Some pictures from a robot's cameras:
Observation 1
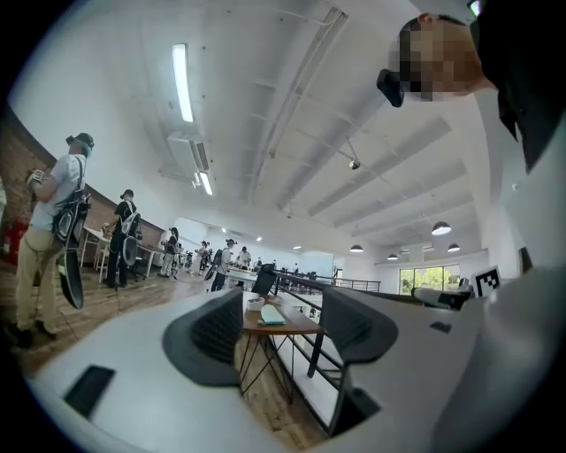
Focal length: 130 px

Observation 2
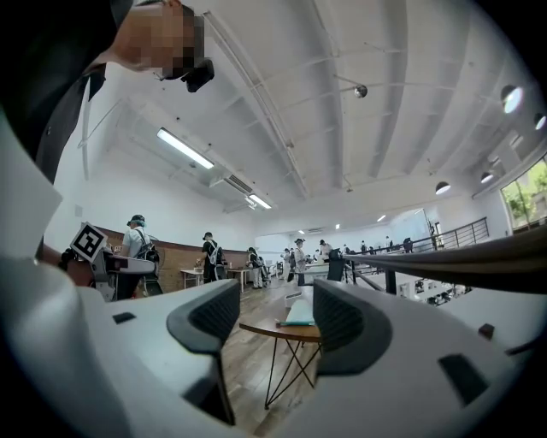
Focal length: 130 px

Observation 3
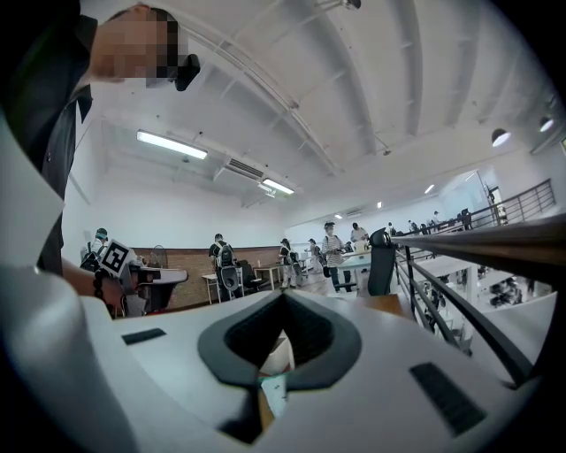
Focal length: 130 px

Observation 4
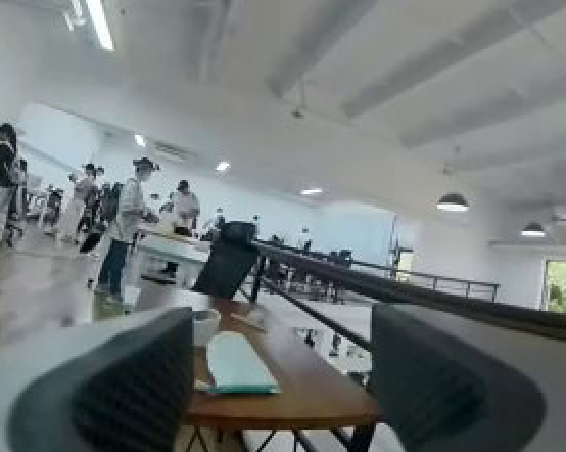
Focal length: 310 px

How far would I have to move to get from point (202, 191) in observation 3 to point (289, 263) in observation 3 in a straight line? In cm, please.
318 cm

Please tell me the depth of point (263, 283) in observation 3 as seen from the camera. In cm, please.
338 cm

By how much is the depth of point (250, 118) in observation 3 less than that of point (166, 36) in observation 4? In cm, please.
154 cm

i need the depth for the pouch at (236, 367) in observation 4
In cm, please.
69 cm

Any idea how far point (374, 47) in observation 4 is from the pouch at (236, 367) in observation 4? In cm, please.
392 cm

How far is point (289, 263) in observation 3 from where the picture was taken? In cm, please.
380 cm

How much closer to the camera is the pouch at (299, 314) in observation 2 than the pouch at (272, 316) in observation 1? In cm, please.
21 cm

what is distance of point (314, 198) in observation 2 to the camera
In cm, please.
490 cm

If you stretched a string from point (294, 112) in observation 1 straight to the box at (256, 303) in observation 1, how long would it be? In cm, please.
265 cm

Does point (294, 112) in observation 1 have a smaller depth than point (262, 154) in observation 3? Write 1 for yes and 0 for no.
1

